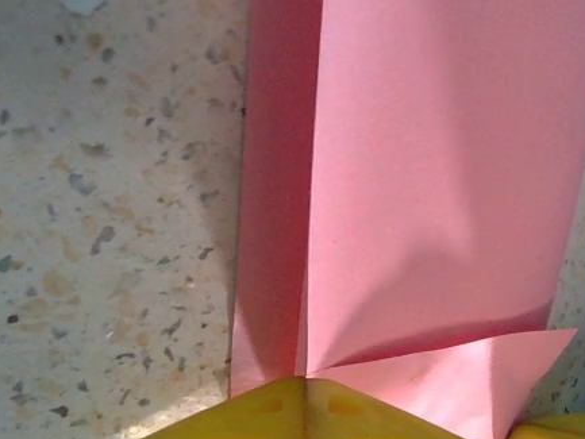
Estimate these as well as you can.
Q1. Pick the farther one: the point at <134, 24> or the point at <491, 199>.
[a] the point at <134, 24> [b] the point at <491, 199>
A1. [b]

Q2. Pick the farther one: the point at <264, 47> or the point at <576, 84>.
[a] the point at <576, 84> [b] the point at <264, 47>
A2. [a]

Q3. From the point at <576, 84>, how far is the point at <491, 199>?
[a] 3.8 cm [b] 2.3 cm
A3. [a]

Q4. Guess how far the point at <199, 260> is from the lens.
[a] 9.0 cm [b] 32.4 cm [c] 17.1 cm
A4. [a]

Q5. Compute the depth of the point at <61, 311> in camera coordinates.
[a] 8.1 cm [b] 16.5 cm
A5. [a]

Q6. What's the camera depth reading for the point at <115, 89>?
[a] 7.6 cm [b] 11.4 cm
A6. [a]

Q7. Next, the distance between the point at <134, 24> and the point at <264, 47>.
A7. 2.1 cm

